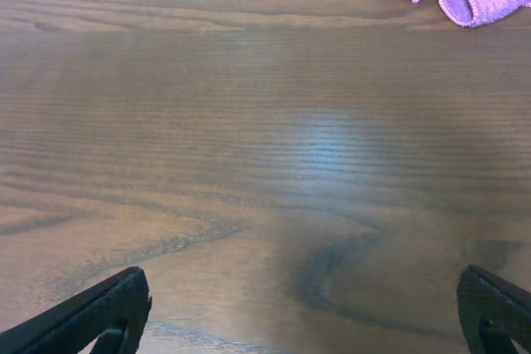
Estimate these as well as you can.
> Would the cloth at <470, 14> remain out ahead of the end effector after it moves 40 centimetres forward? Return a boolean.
False
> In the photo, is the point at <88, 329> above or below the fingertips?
Below
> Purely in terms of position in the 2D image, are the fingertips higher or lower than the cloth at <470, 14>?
Lower
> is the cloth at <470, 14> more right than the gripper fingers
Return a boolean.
True
